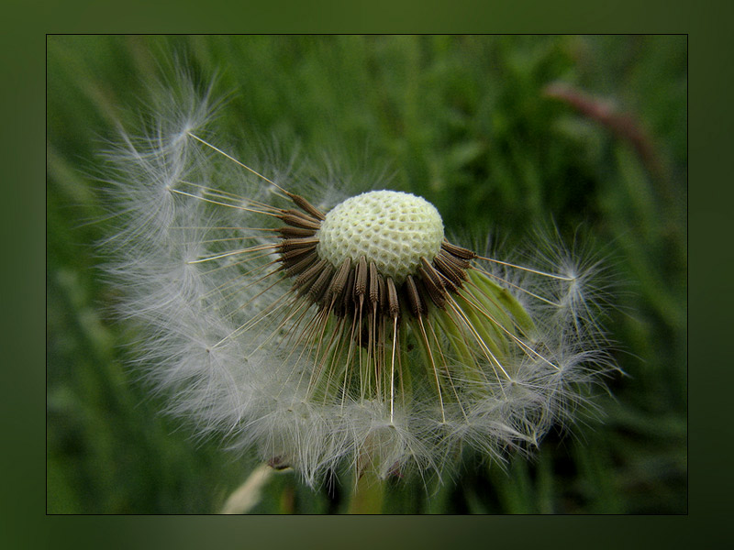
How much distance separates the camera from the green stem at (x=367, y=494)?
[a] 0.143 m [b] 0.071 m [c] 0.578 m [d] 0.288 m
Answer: [b]
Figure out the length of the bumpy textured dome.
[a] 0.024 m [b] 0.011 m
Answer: [b]
